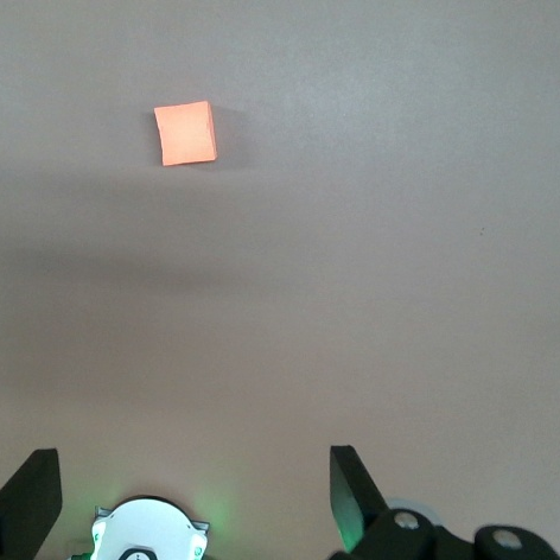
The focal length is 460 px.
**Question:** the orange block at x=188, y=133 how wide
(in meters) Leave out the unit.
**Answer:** 0.062

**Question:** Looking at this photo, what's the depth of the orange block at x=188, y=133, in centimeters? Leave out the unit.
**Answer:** 52.5

